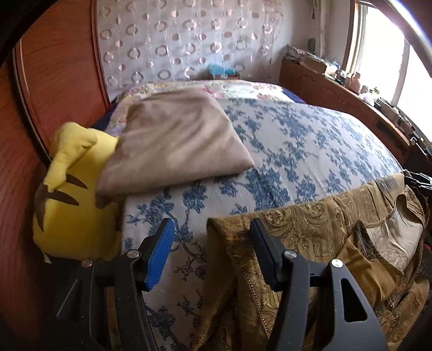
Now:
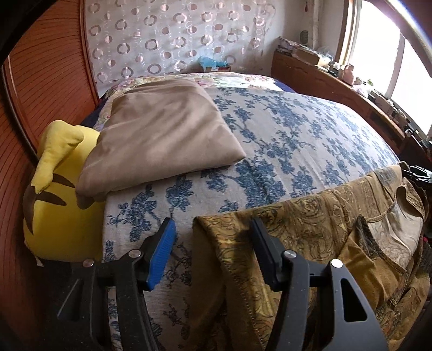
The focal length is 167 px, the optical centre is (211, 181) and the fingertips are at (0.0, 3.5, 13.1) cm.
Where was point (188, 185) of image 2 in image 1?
[203, 190]
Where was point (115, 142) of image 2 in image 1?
[134, 147]
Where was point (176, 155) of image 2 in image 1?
[192, 163]
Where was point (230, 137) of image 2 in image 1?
[240, 147]
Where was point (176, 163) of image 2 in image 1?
[193, 169]
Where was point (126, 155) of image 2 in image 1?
[146, 160]
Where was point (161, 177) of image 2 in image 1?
[178, 182]
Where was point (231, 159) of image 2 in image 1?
[241, 167]
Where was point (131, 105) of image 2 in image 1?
[148, 114]
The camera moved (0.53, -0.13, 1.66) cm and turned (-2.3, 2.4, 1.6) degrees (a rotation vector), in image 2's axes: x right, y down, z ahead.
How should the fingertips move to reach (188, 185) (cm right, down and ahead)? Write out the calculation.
Match in image 1: (203, 190)
Lens distortion: small
Without the rotation = (203, 190) rotated by (2.3, -2.4, -1.6) degrees = (196, 184)
Shift in x = 196 - 188 = 8 px, too small to triangulate
Estimated depth ≈ 14.7 cm
Right of the camera = (x - centre x) · depth / focal length = (188 - 211) · 14.7 / 167 = -2.0 cm
Down from the camera = (y - centre y) · depth / focal length = (185 - 181) · 14.7 / 167 = 0.4 cm
Offset = (right, down, depth) - fingertips = (-2.0, 0.4, 14.7) - (0.0, 3.5, 13.1) = (-2.0, -3.1, 1.6) cm
Would the fingertips close on that exact spot? no
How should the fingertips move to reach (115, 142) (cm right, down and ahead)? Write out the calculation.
Match in image 1: (134, 147)
Lens distortion: too large to triangulate
Estimated depth ≈ 14.7 cm
Right of the camera ≈ -9.8 cm
Down from the camera ≈ -4.0 cm
Offset = (right, down, depth) - fingertips = (-9.8, -4.0, 14.7) - (0.0, 3.5, 13.1) = (-9.8, -7.5, 1.6) cm
Would the fingertips close on that exact spot? no
